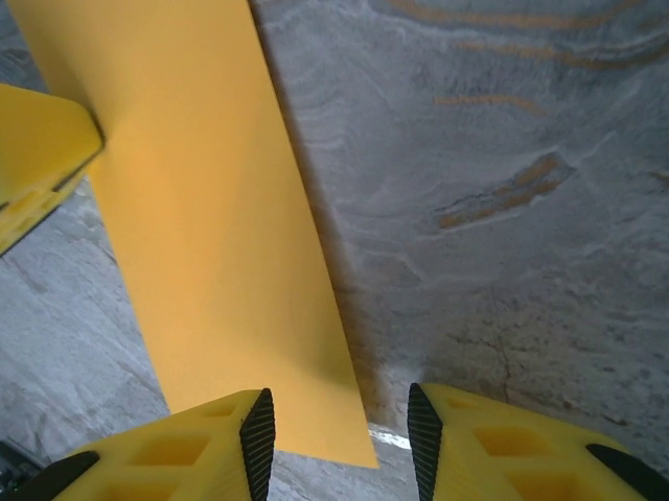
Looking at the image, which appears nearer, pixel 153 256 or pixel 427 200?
pixel 427 200

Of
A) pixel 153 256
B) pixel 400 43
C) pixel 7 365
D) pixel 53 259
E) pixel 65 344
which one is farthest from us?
pixel 7 365

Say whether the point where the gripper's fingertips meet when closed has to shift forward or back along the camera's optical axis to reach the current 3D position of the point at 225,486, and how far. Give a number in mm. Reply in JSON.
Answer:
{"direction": "back", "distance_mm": 34}

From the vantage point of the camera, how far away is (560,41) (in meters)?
0.06

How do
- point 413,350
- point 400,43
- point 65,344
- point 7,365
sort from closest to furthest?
1. point 400,43
2. point 413,350
3. point 65,344
4. point 7,365

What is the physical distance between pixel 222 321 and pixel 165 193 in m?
0.04

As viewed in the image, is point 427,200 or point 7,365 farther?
point 7,365

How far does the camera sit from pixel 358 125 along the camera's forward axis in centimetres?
8.2

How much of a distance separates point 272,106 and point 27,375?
0.29 metres

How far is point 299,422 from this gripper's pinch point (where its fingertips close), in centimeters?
3.8

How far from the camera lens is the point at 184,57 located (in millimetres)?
100

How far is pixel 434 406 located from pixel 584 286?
0.03m

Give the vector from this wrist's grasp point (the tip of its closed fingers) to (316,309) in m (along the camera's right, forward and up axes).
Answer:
(-0.006, 0.012, 0.020)

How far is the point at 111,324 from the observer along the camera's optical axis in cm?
17.5

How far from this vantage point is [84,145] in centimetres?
12.3

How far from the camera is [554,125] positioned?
64 mm

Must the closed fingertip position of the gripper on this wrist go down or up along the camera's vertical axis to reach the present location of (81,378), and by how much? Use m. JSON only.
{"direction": "down", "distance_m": 0.034}

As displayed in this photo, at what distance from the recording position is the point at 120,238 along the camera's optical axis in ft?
0.48

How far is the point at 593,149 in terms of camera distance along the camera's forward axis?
6.2cm

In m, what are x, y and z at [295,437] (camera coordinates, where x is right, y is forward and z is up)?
(-0.013, 0.129, -0.059)

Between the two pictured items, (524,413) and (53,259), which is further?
(53,259)

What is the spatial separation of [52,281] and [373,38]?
0.20 m

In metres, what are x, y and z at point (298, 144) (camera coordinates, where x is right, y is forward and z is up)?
(-0.008, 0.091, 0.024)

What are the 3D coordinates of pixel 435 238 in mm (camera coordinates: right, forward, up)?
(20, 81, 2)

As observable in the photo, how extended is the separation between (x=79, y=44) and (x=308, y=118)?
0.09 m

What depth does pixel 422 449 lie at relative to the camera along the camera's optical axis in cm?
8.1

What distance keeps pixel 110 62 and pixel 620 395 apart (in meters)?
0.15
